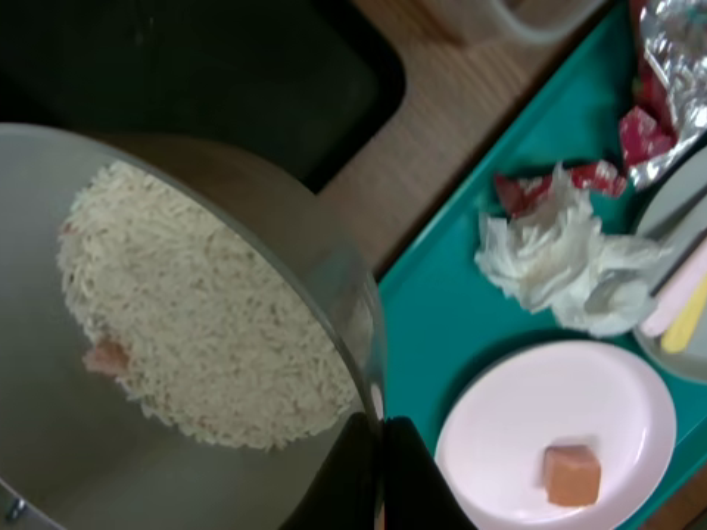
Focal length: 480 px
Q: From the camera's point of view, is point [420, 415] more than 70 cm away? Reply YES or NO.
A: NO
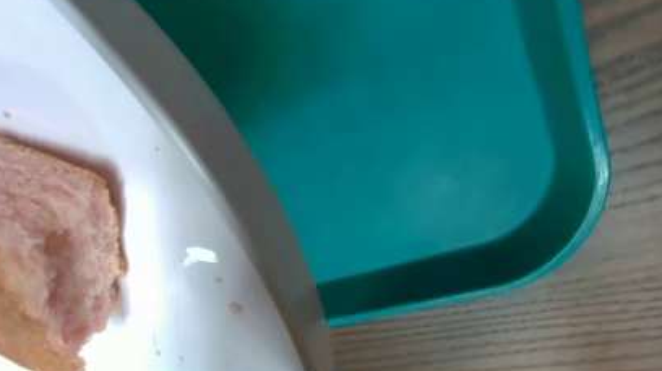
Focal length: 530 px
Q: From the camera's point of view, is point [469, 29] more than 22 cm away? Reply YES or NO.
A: NO
